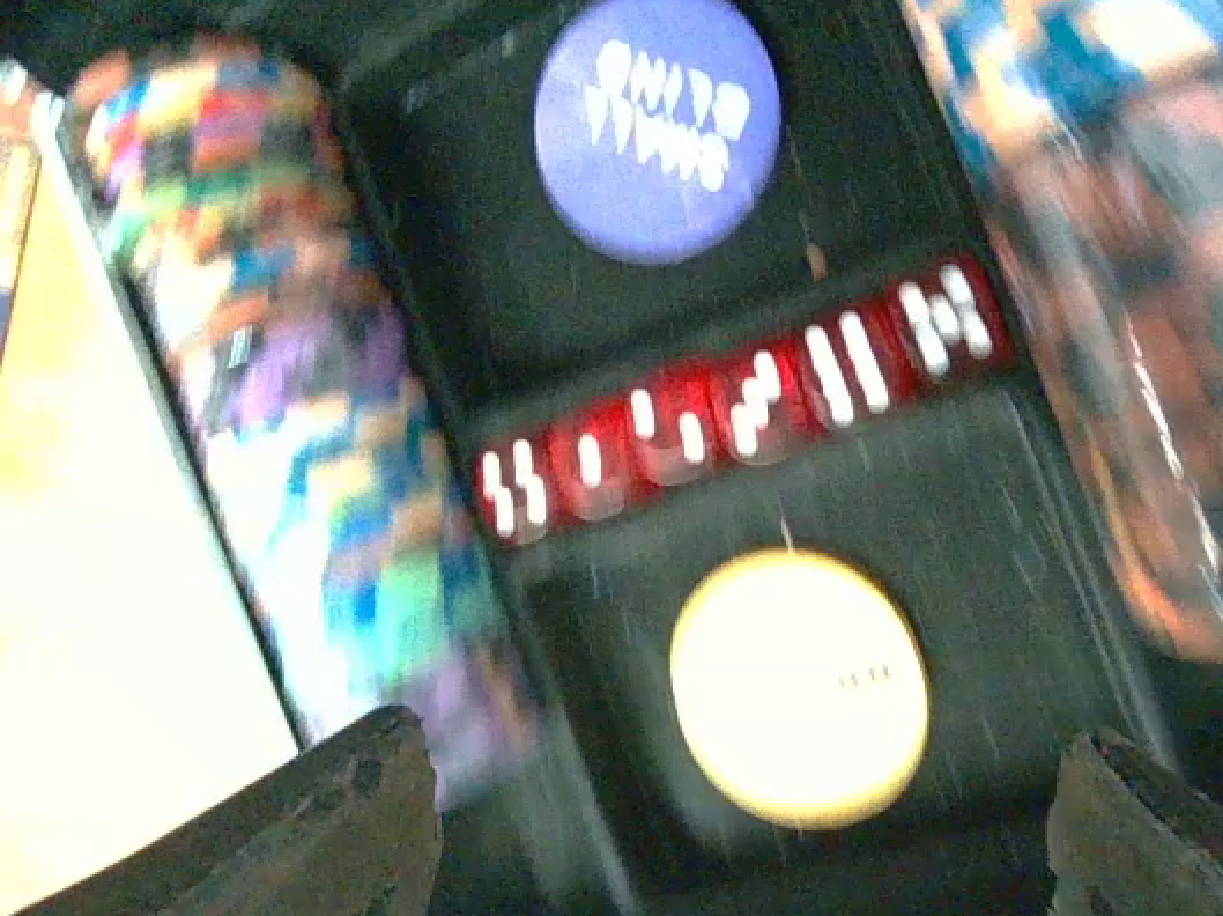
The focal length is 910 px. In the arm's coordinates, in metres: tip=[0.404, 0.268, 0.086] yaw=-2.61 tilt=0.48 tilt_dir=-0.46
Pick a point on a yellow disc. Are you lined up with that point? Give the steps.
Yellow disc: at (798, 671)
Where the gripper would land: (858, 603)
Offset right in the image: about -0.011 m
Offset up in the image: about -0.013 m
Image right, in the arm's axes = (cos(yaw), sin(yaw)) = (cos(-2.61), sin(-2.61)) = (-0.862, -0.507)
Image up, in the arm's axes = (-sin(yaw), cos(yaw)) = (0.507, -0.862)
Move = offset right * image right + offset up * image up = -0.011 * (-0.862, -0.507) + (-0.013) * (0.507, -0.862) = (0.003, 0.017) m
Goal = tip + move = (0.404, 0.268) + (0.003, 0.017) = (0.407, 0.285) m
Length of the move = sqrt(0.003^2 + 0.017^2) = 0.017 m
Lined up (within 0.02 m)? 0.017 < 0.02, so yes
